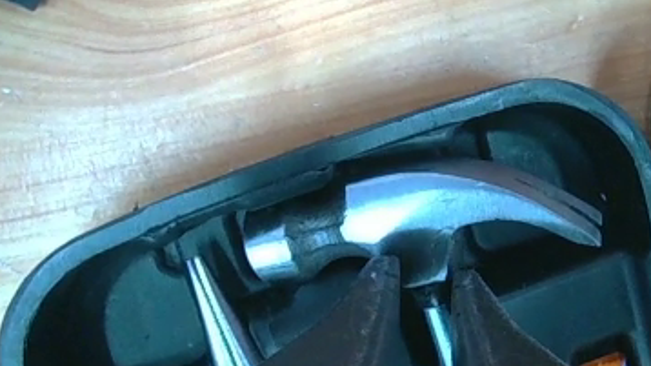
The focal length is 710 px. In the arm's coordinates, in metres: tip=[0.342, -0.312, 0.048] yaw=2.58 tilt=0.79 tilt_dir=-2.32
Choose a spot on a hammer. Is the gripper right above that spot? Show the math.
Hammer: at (406, 213)
Spot straight below the gripper: (423, 280)
Error right in the image ≈ -0.004 m
Error up in the image ≈ 0.014 m
Image right, in the arm's axes = (cos(yaw), sin(yaw)) = (cos(2.58), sin(2.58)) = (-0.846, 0.533)
Image up, in the arm's axes = (-sin(yaw), cos(yaw)) = (-0.533, -0.846)
Move = error right · image right + error up · image up = -0.004 · (-0.846, 0.533) + 0.014 · (-0.533, -0.846) = (-0.004, -0.014) m
Goal = tip + move = (0.342, -0.312) + (-0.004, -0.014) = (0.338, -0.326) m
Length of the move = √((-0.004)² + (-0.014)²) = 0.015 m
Lined up (within 0.02 m)? 0.015 < 0.02, so yes
